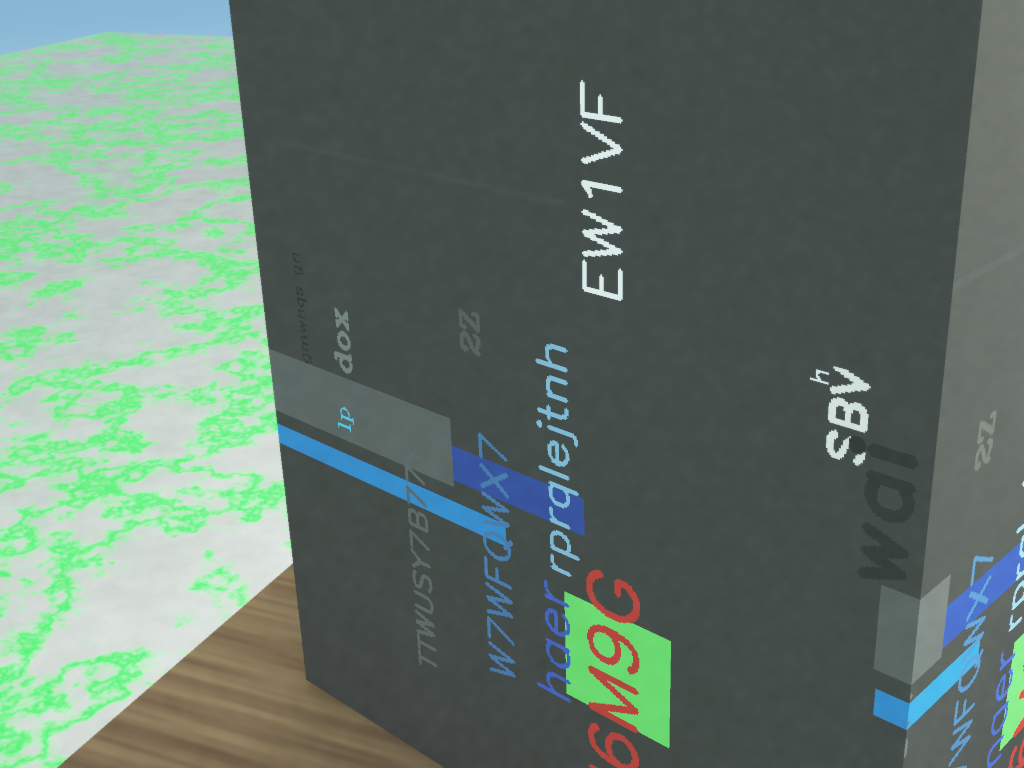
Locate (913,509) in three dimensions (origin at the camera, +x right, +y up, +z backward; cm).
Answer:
(6.1, -1.9, -19.8)

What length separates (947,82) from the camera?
17.4 cm

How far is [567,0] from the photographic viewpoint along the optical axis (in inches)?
8.44

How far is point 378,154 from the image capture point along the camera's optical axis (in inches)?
10.23

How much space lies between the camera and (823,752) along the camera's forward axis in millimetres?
226

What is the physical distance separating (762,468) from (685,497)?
0.02 m

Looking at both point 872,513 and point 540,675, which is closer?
point 872,513

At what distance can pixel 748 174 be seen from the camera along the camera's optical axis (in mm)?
200

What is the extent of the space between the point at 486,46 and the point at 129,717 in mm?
203

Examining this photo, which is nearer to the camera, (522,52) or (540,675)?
(522,52)

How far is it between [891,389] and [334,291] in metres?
0.13

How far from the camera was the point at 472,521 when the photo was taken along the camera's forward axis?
0.903 ft

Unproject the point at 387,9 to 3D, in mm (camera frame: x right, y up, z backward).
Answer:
(-23, 70, -245)

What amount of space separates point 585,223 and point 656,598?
0.233 feet

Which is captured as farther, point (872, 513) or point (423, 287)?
point (423, 287)

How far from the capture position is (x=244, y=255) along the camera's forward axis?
277.7cm

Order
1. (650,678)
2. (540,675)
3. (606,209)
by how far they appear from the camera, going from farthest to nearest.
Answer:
(540,675), (650,678), (606,209)

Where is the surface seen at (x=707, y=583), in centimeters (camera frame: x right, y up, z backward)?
(3.5, -3.5, -23.3)

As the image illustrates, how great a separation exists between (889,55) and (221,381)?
2.03m

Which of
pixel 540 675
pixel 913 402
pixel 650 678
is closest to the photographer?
pixel 913 402

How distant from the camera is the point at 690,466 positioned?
0.745 feet

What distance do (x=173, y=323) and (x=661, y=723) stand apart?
2.25 meters

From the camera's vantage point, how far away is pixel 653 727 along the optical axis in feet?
0.84
